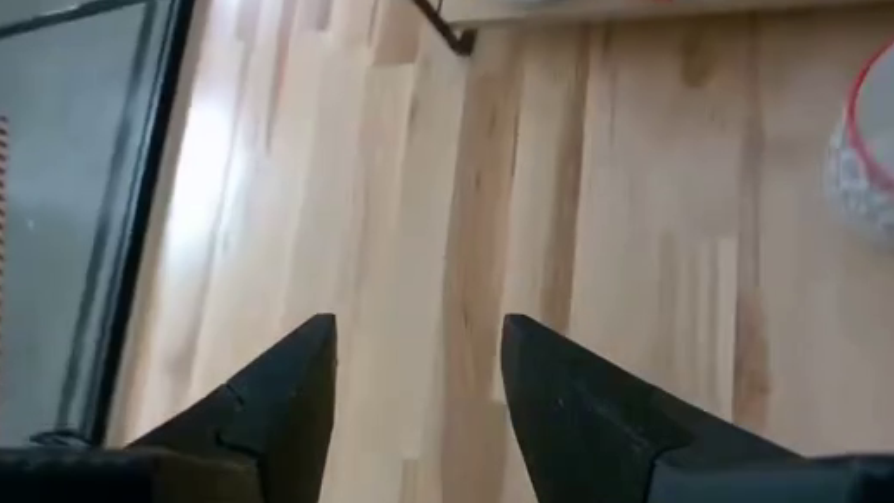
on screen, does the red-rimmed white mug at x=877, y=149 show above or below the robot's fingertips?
above
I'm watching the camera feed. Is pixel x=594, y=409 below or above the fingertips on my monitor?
below
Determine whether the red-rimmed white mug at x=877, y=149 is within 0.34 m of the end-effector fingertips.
yes
